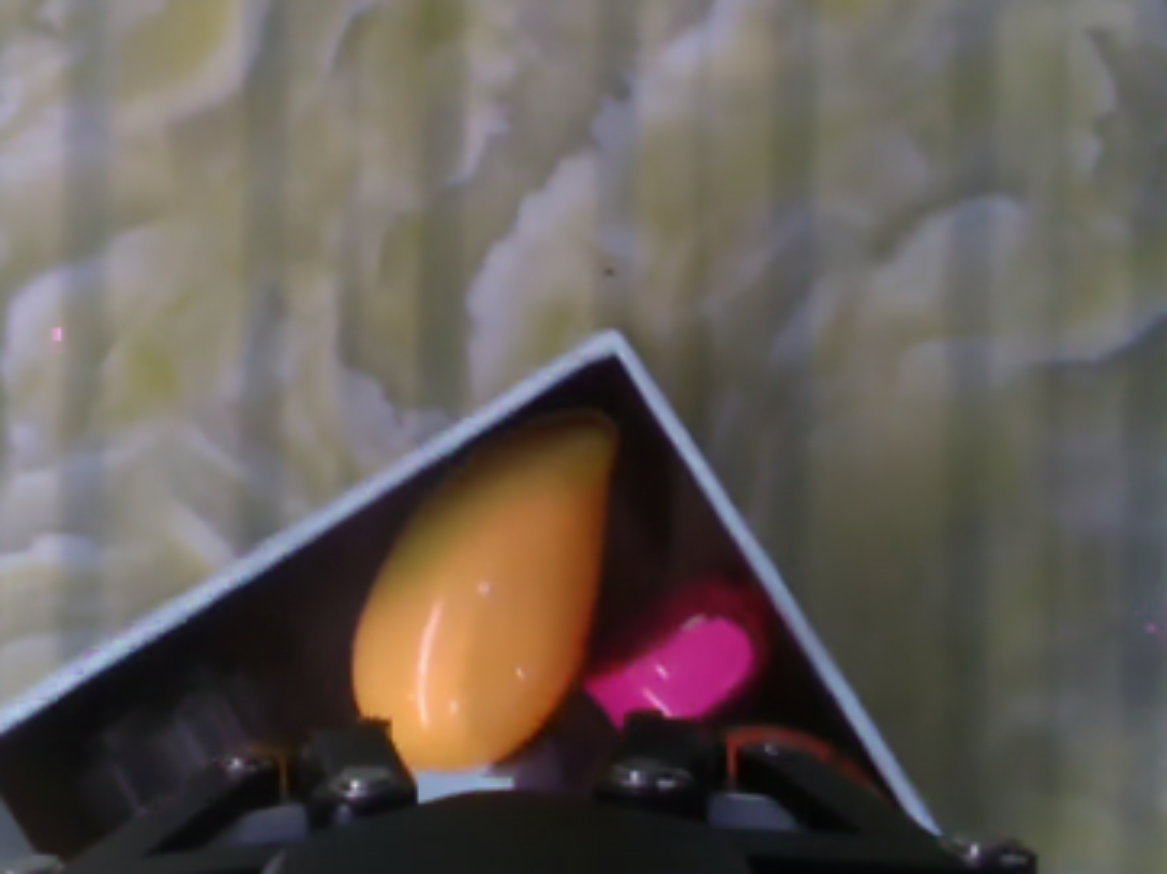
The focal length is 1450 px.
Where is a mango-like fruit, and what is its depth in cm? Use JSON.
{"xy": [474, 624], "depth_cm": 28.9}
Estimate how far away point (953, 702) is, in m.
0.323
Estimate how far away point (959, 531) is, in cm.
32.3
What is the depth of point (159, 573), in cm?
32.3
